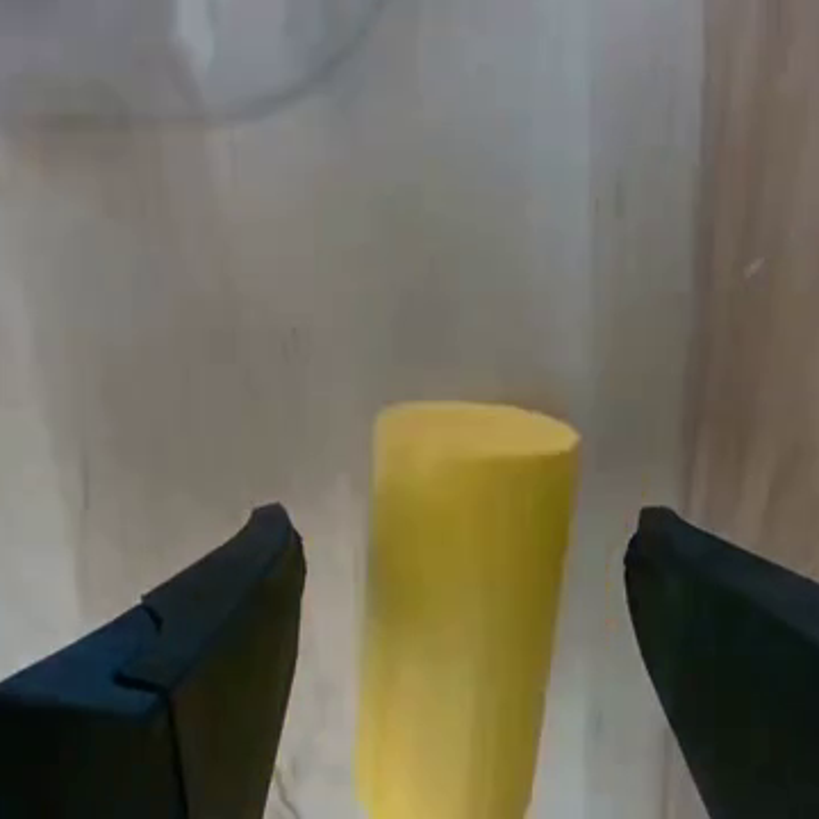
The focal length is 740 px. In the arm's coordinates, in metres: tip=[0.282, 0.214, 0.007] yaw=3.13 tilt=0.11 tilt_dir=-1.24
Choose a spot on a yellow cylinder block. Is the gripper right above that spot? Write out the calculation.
Yellow cylinder block: pixel (469, 594)
Where the gripper would land: (461, 545)
Offset right in the picture: about 0.001 m
Offset up in the picture: about -0.002 m
Picture right, in the arm's axes = (cos(yaw), sin(yaw)) = (cos(3.13), sin(3.13)) = (-1.000, 0.012)
Picture up, in the arm's axes = (-sin(yaw), cos(yaw)) = (-0.012, -1.000)
Move = offset right * picture right + offset up * picture up = 0.001 * (-1.000, 0.012) + (-0.002) * (-0.012, -1.000) = (-0.001, 0.002) m
Goal = tip + move = (0.282, 0.214) + (-0.001, 0.002) = (0.281, 0.216) m
Distance to move = sqrt((-0.001)^2 + 0.002^2) = 0.002 m
Lined up (within 0.02 m)? 0.002 < 0.02, so yes
